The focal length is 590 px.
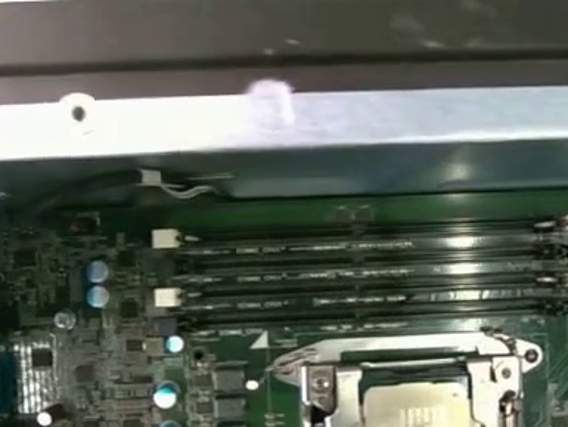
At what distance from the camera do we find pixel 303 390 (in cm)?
21.5

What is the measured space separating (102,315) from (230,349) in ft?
0.165

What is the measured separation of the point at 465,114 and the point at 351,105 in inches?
0.56

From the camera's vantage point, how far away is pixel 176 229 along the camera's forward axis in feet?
0.718

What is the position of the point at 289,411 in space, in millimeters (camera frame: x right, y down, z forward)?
(2, 75, 217)

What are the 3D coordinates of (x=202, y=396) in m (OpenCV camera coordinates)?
(-0.031, 0.069, 0.215)

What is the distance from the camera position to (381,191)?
0.217 metres

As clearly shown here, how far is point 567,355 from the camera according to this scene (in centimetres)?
22.8

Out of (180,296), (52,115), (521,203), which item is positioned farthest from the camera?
(521,203)

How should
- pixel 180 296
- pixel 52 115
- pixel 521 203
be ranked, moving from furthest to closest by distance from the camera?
1. pixel 521 203
2. pixel 180 296
3. pixel 52 115

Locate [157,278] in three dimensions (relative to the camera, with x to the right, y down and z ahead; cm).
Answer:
(-4.5, 2.3, 20.4)

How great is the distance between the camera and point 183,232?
0.709 feet

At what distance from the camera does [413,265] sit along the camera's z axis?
22.4 cm

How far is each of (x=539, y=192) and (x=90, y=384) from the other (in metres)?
0.186

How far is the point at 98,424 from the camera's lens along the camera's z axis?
21.2 cm

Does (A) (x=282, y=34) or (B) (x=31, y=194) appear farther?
(B) (x=31, y=194)

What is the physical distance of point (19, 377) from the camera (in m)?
0.211

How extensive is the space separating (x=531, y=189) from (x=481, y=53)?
170 millimetres

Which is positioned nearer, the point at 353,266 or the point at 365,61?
the point at 365,61

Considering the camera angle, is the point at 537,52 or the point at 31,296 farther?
the point at 31,296

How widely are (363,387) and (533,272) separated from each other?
0.078 meters

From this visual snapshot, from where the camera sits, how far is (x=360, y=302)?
22.2cm

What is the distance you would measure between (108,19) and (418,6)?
0.122 feet
